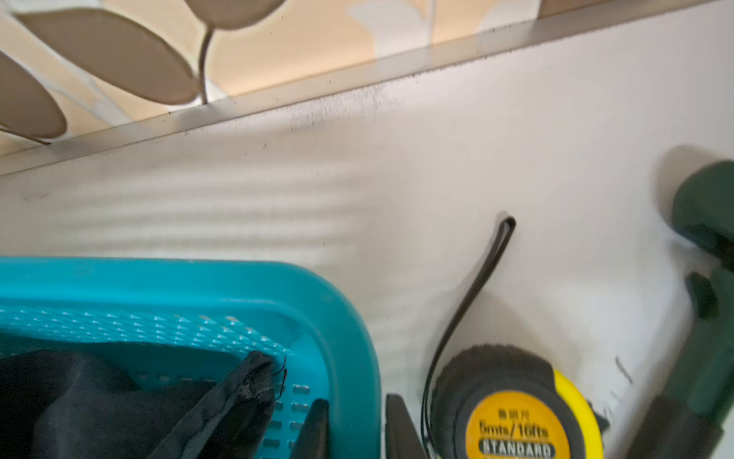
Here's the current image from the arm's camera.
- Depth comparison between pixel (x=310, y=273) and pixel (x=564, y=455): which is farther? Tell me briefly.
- Pixel (x=564, y=455) is further.
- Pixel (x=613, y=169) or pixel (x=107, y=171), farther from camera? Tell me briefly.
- Pixel (x=107, y=171) is the more distant one.
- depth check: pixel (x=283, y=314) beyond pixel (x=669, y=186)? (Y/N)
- N
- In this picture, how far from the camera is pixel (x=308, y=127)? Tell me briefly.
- 228 mm from the camera.
